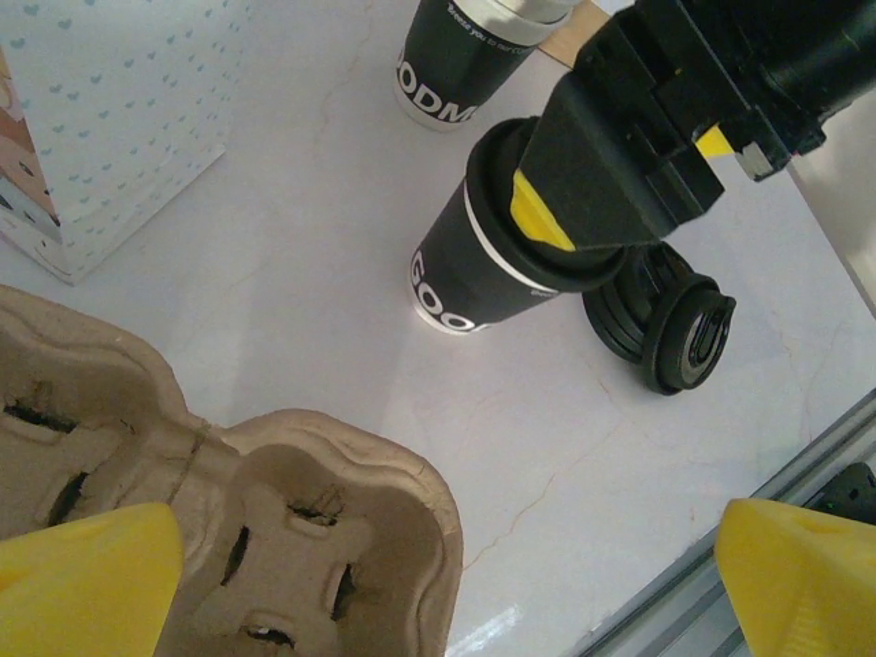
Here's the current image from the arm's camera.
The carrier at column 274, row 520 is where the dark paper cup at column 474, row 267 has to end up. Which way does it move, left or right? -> left
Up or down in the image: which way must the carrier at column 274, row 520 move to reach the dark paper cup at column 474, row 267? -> up
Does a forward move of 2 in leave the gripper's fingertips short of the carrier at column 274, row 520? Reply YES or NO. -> YES
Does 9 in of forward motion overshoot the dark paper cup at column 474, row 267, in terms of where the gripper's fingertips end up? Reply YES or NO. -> YES
